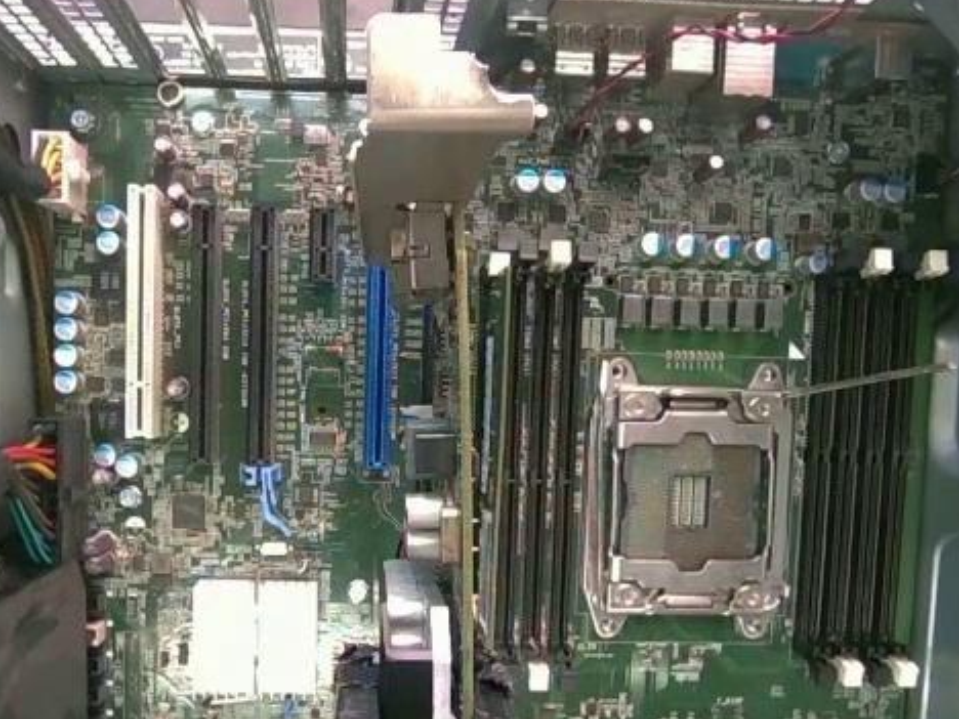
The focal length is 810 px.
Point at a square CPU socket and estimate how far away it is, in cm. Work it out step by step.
Pixel: (695, 488)
Endpoints: (683, 614), (691, 389)
Size in the image = sqrt((691 - 683)^2 + (614 - 389)^2) = 225 px
Actual size ≈ 8.3 cm
Distance = focal length * actual size / size in the image = 810 * 8.3 / 225 = 29.9 cm
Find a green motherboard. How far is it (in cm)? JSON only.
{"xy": [312, 379], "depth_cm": 28.9}
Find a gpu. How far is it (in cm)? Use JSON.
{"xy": [419, 717], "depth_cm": 12.9}
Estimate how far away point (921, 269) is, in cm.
28.0
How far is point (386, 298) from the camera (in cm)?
28.6
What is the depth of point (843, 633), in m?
0.301
